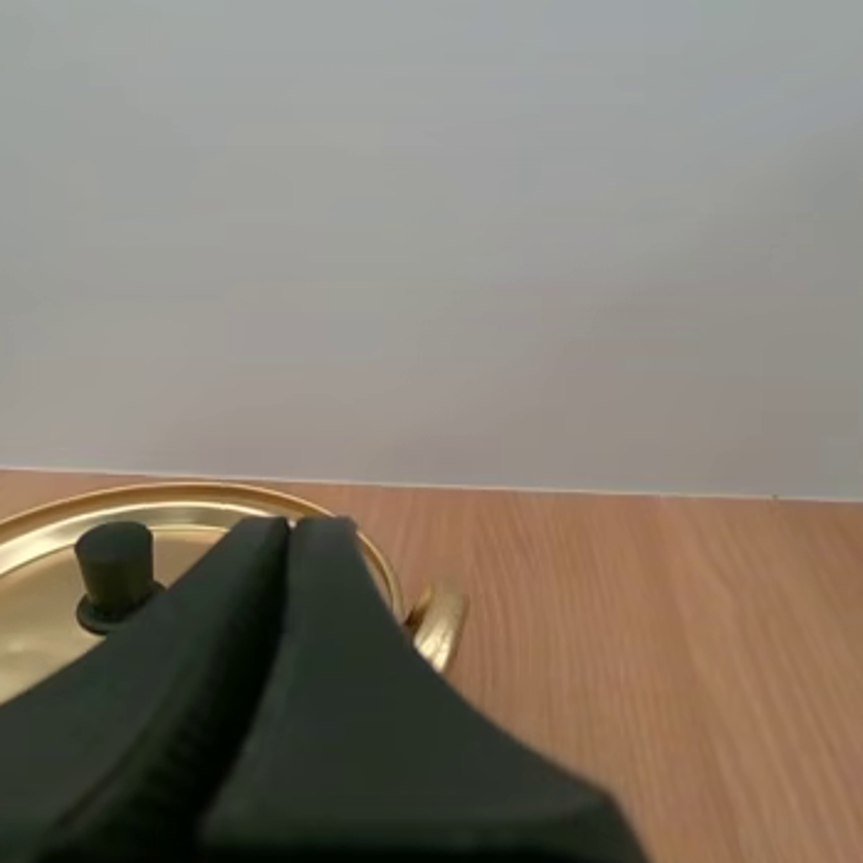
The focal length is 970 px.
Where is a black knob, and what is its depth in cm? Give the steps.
Location: (117, 550)
Endpoints: (83, 578), (152, 575)
Span in pixels = √((152 - 83)² + (578 - 575)²) = 69 px
Actual span ≈ 2.0 cm
Distance from the camera = focal length · actual span / span in pixels = 970 · 2.0 / 69 = 28.1 cm
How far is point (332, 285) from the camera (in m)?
0.485
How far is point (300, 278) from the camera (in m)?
0.486
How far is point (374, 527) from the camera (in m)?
0.478
